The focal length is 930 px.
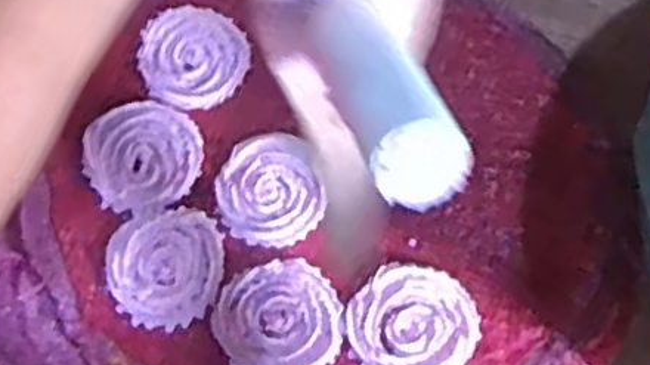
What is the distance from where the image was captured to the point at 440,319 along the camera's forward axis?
0.579 metres

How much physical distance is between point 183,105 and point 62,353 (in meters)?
0.183

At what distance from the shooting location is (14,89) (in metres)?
0.363

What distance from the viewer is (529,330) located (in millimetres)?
587

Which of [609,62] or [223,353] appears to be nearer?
[223,353]

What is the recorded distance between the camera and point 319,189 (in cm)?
61.7

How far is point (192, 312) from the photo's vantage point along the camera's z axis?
57.7 centimetres

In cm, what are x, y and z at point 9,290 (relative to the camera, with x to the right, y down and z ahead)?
(-20.3, 6.9, 58.9)

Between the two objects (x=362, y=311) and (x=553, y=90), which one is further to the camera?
(x=553, y=90)

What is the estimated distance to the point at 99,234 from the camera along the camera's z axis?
1.966 ft

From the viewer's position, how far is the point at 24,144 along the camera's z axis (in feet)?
1.271

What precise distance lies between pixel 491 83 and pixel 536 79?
0.110 ft

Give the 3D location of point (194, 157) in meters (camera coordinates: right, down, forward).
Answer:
(-0.088, -0.017, 0.620)

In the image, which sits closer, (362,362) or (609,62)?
(362,362)

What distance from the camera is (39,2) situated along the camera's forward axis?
344mm

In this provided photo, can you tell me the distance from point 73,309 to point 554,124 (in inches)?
13.52

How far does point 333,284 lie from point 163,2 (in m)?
0.242

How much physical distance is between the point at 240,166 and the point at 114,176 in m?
0.084

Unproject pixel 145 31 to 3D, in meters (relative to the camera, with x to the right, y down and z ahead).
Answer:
(-0.127, -0.107, 0.648)

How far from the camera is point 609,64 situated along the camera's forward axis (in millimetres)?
693

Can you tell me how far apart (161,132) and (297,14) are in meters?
0.277
